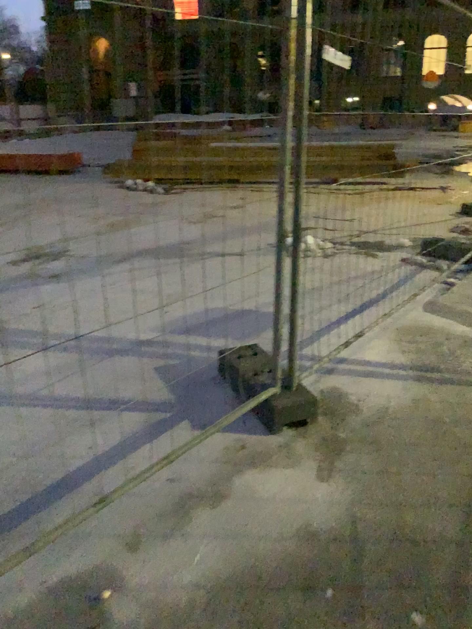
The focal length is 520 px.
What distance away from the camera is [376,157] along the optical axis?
112 inches

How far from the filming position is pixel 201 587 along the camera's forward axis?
1600 millimetres

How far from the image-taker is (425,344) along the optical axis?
130 inches

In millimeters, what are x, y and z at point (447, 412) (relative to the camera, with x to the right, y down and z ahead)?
(1038, 514, 2553)

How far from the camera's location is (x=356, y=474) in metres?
2.11

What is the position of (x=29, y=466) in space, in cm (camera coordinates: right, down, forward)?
(-85, 66, 215)

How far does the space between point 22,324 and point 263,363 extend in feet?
5.92

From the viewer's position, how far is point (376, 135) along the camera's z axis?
274cm

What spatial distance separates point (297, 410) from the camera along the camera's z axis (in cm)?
242

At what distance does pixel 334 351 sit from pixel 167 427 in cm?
125

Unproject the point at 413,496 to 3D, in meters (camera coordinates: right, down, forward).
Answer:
(0.68, 0.72, 1.99)

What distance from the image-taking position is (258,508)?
1.92 metres

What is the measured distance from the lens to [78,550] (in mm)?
1724

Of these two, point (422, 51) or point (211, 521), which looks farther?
point (422, 51)

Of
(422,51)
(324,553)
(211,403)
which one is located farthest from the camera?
(422,51)

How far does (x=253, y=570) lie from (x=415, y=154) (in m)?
2.60

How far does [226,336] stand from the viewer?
3.25 metres

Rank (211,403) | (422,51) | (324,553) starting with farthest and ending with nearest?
(422,51)
(211,403)
(324,553)

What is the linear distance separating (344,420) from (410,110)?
1.85 meters

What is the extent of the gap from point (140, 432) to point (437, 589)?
131 cm

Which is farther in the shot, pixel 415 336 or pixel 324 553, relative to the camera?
pixel 415 336

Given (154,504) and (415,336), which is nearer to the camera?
(154,504)

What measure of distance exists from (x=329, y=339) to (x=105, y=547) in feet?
6.58
